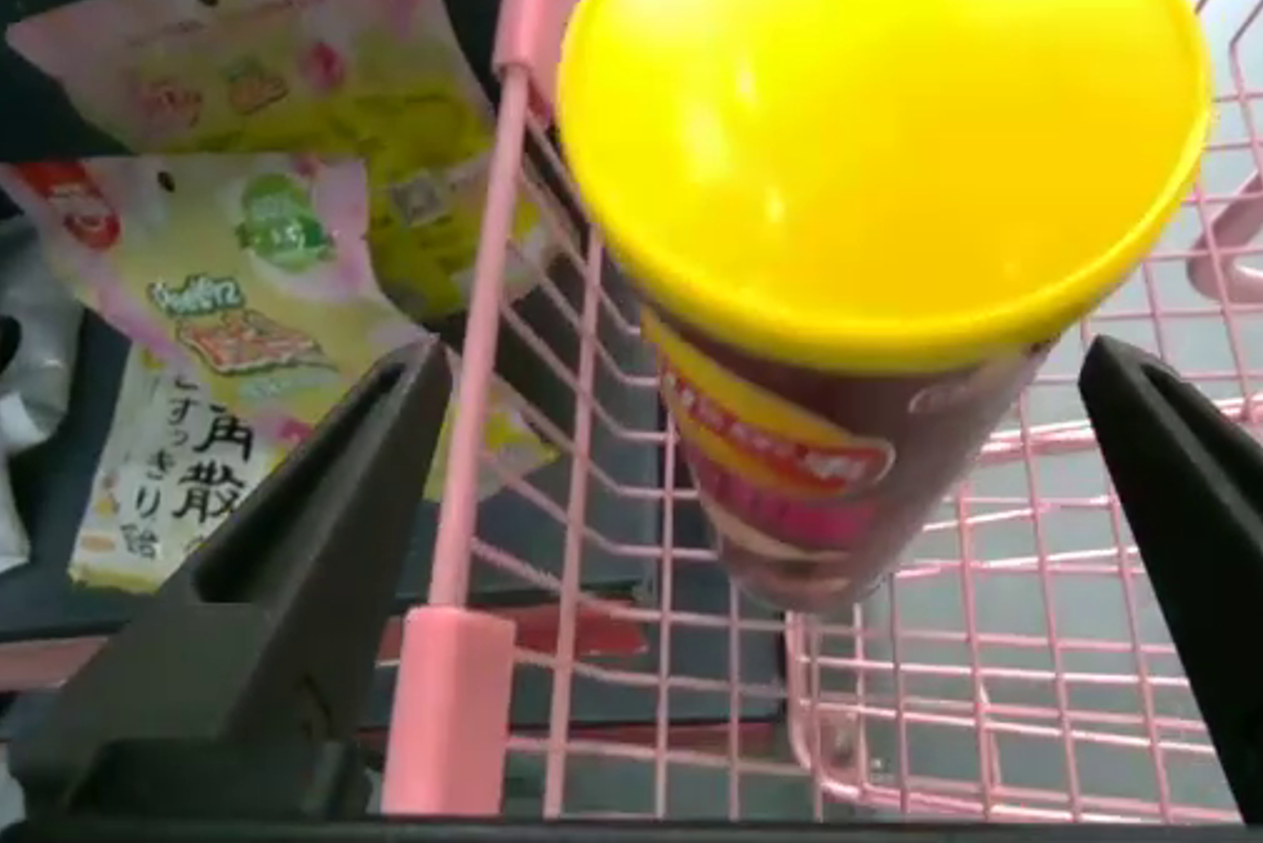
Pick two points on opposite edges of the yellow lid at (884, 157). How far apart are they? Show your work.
Physical size ≈ 6.1 cm
Endpoints: (568, 157), (1196, 157)
Size in pixels = 1196 - 568 = 628 px
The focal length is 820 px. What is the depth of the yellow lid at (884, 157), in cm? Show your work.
Distance from the camera = focal length × physical size / size in pixels = 820 × 6.1 / 628 = 8.0 cm
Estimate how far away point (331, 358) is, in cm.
31.4
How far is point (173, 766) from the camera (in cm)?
6.2
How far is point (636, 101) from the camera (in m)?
0.08
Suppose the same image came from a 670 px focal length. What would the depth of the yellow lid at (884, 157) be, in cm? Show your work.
Distance from the camera = focal length × physical size / size in pixels = 670 × 6.1 / 628 = 6.5 cm
